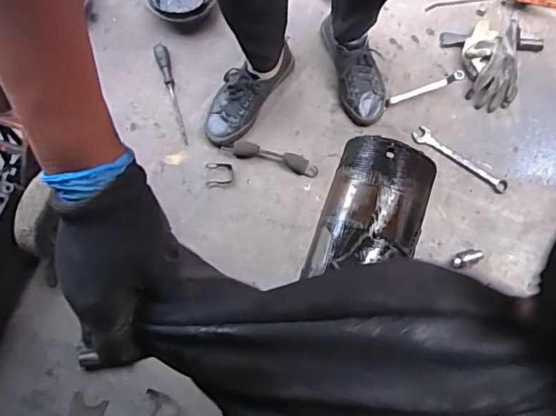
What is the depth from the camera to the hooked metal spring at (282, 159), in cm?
102.1
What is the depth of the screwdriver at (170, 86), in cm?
106.3
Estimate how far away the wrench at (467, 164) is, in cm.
104.6
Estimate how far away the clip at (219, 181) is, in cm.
101.7
